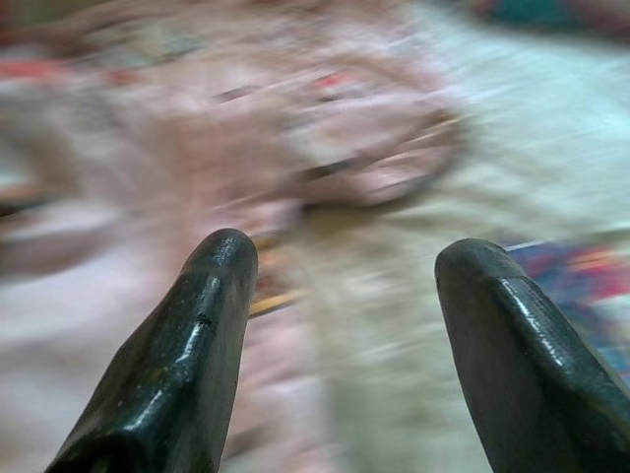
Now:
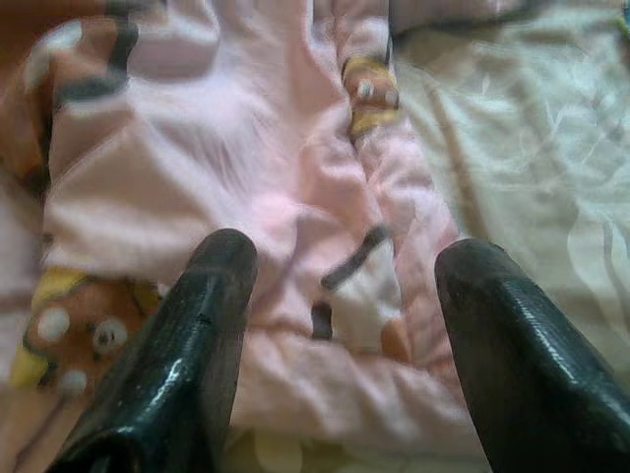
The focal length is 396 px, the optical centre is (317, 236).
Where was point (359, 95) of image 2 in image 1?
hidden
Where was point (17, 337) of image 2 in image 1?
out of view
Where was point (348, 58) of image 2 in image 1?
hidden
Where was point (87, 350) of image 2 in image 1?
out of view
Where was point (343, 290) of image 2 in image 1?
out of view
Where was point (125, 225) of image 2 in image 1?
out of view
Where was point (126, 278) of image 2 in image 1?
out of view
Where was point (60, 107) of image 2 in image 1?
out of view
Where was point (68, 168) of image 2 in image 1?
out of view
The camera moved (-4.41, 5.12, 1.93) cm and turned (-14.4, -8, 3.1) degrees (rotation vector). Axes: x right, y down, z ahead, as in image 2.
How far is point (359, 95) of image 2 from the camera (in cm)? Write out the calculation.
Same point in image 1: hidden, so can't triangulate
Estimated depth ≈ 26.2 cm
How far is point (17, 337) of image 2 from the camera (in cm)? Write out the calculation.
Same point in image 1: out of view, so can't triangulate
Estimated depth ≈ 14.0 cm
